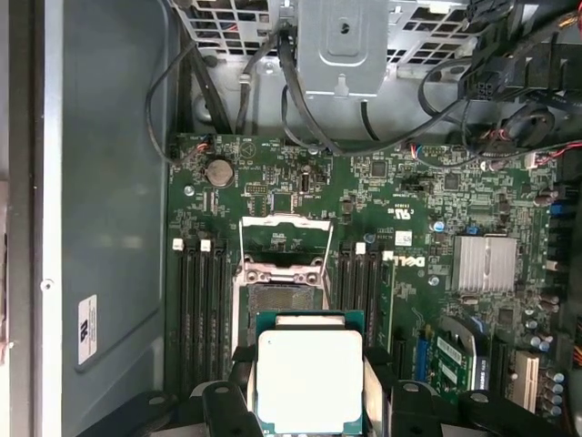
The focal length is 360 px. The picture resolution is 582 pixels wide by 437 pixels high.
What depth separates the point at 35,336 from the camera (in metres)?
0.135

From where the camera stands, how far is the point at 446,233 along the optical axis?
0.947ft

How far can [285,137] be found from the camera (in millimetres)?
282

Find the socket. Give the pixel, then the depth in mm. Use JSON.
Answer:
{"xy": [280, 286], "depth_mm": 284}

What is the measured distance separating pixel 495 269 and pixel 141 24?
0.308 m

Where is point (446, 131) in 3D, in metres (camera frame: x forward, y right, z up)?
(0.296, 0.129, 0.076)

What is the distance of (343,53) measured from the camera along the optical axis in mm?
198

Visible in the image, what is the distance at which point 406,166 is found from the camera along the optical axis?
285mm

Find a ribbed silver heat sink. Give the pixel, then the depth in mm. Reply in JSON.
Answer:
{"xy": [487, 264], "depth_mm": 280}

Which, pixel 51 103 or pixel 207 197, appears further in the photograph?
pixel 207 197

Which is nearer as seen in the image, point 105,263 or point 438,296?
point 105,263

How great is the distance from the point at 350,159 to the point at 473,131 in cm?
10.7

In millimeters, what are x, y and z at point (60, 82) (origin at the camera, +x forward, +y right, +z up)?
(130, -85, 52)

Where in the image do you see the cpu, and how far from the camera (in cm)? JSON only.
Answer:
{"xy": [308, 378], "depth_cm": 14.2}

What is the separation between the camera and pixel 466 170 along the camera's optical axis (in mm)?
286

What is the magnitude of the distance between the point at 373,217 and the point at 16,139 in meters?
0.230

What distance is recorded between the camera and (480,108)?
296mm

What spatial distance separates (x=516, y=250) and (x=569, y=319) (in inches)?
2.67

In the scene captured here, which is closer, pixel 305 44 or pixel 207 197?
pixel 305 44

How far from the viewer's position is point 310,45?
19.7 centimetres
